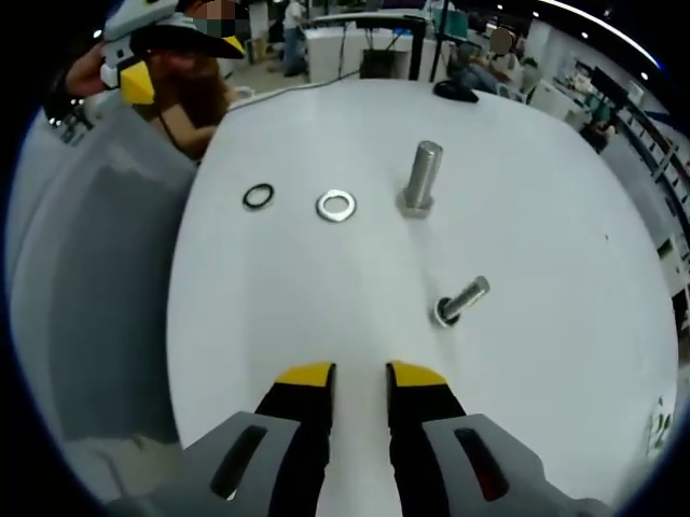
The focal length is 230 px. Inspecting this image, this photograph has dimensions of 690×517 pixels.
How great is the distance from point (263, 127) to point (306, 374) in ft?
1.09

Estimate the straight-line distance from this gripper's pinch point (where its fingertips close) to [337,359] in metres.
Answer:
0.02

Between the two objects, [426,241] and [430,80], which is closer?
[426,241]

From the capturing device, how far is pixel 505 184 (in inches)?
8.76

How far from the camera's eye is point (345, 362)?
0.454 ft

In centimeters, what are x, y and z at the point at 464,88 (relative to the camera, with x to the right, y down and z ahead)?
(23.6, -37.1, 33.5)

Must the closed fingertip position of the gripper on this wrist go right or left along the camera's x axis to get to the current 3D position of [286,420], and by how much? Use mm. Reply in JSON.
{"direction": "left", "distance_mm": 25}

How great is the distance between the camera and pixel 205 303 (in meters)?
0.16

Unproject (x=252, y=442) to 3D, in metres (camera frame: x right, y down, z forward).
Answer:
(-0.030, 0.053, 0.048)

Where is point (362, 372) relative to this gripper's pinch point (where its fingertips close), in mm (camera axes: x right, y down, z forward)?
(3, 7, 10)

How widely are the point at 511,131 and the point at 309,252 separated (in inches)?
17.13

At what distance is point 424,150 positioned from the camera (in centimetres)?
14.0

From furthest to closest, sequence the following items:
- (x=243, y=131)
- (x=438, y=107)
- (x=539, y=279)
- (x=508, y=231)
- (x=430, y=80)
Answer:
(x=430, y=80) > (x=438, y=107) > (x=243, y=131) > (x=508, y=231) > (x=539, y=279)

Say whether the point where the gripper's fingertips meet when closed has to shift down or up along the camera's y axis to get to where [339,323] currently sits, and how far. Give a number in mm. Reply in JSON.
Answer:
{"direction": "up", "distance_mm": 22}

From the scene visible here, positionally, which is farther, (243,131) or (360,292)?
(243,131)

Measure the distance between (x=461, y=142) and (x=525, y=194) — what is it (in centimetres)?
11.2

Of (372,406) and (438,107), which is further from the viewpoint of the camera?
(438,107)

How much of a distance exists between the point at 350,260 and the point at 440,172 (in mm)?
146

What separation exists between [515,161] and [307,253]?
0.32 meters

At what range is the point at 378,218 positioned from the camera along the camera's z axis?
0.19 m

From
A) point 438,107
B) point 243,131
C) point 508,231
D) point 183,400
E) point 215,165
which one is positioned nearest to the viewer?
point 183,400

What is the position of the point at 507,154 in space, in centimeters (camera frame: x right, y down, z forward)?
(23.3, -16.5, 25.8)

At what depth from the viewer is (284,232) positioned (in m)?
0.19

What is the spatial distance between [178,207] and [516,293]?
37.7cm

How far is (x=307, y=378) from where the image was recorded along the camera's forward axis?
0.09 meters

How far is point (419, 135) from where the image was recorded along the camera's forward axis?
262mm

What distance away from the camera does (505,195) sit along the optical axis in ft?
0.70
